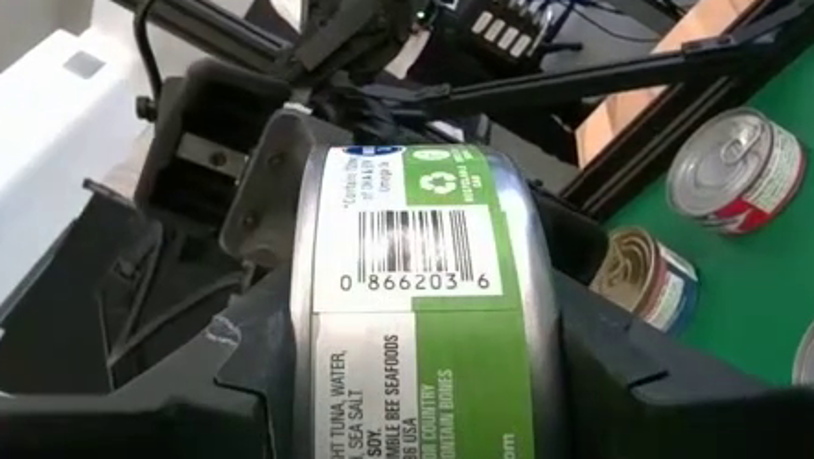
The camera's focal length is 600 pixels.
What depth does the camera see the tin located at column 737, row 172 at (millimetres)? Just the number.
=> 387
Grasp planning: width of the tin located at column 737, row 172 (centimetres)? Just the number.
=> 8.1
